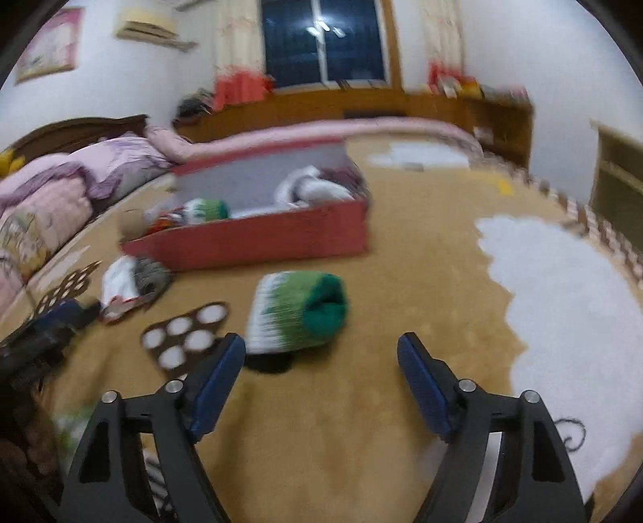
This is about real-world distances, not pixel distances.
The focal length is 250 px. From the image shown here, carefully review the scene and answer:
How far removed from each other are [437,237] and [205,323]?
0.652 ft

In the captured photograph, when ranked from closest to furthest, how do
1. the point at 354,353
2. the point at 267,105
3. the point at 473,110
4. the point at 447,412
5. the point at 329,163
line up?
the point at 447,412 → the point at 354,353 → the point at 329,163 → the point at 473,110 → the point at 267,105

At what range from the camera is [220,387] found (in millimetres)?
83

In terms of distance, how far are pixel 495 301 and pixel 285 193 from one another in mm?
214

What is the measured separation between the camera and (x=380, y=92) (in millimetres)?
1737

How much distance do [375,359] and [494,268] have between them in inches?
4.83

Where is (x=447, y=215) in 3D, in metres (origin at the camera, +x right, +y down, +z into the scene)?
(0.131, -0.058, 0.229)

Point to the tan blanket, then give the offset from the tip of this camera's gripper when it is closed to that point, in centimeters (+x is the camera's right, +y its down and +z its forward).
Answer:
(421, 302), offset (6.2, -1.6, 1.7)

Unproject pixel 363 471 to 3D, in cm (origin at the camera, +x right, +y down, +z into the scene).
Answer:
(1.8, 8.6, 7.9)

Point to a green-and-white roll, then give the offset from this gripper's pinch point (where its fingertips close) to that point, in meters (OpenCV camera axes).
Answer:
(207, 209), offset (-0.133, -0.106, 0.129)

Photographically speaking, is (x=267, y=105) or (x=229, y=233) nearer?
(x=229, y=233)

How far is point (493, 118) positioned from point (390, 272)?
213.8cm

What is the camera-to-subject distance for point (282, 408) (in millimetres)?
108

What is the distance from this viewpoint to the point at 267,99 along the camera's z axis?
1811mm

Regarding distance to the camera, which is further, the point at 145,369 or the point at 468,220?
the point at 468,220

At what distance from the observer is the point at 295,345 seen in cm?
12.4

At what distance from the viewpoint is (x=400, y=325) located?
13.6 cm

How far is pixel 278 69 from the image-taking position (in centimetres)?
202.1

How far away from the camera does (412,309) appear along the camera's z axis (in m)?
0.14

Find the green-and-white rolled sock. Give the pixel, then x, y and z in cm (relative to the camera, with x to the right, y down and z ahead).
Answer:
(297, 314), at (-1.2, 2.1, 11.9)
